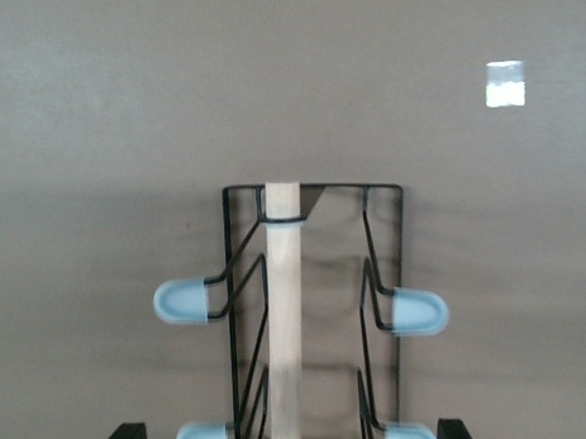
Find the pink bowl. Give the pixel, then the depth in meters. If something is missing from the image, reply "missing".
missing

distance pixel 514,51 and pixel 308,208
Pixel 514,51 and pixel 308,208 sit about 0.180 m from each other.

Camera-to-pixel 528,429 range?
The distance from the camera to pixel 528,429 is 0.366 m.

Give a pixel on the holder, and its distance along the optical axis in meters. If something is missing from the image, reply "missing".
379,206, 0.358 m

